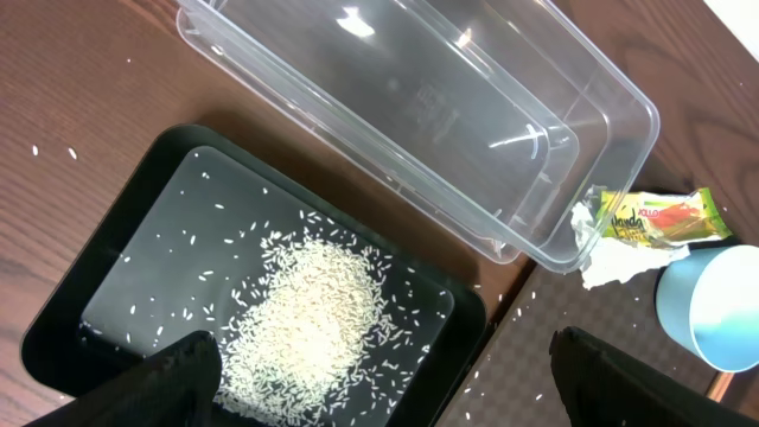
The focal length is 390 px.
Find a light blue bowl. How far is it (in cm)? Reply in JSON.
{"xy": [726, 266], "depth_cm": 37.9}
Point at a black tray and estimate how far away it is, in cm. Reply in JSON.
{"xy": [77, 351], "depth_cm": 26.5}
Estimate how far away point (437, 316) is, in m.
0.33
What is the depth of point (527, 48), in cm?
27.1
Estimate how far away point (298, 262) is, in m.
0.30
